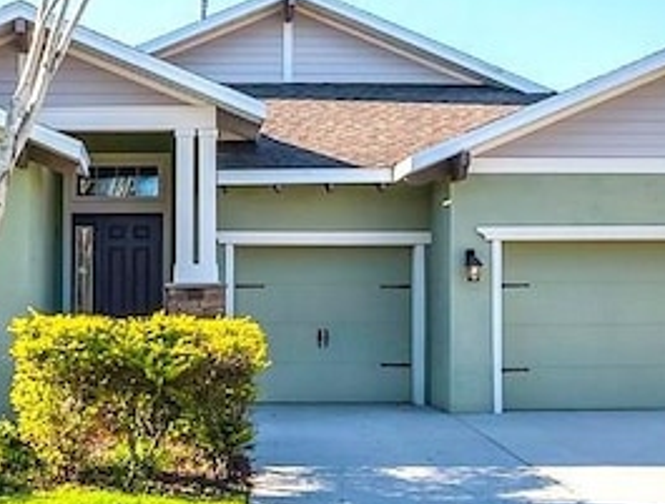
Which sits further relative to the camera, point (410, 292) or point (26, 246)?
point (410, 292)

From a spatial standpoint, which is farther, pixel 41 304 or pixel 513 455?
pixel 41 304

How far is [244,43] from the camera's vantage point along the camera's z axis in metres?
17.7

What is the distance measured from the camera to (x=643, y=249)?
13634mm

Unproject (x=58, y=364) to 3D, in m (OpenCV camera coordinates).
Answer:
(-2.07, 0.85, 8.64)

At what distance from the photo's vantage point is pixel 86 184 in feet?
47.4

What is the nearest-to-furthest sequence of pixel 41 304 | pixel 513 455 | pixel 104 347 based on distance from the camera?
pixel 104 347, pixel 513 455, pixel 41 304

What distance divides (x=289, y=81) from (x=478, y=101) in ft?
9.50

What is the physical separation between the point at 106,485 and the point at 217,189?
17.8 feet

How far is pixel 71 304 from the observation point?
564 inches

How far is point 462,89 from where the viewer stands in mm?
18098

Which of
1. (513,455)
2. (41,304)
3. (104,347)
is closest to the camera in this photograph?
(104,347)

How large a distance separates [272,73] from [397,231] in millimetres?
4700

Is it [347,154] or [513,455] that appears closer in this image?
[513,455]

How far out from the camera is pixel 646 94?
531 inches

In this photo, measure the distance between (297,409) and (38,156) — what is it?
14.1 ft

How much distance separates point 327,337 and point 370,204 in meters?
1.71

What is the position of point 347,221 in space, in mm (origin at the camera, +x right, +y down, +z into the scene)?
(178, -376, 14155)

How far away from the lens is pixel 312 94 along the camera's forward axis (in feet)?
56.2

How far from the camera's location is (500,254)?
13310 mm

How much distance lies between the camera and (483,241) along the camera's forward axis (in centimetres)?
1320

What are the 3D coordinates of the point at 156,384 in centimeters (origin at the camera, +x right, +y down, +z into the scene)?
(-132, 99, 862)

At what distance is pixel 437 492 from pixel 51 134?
17.2 feet
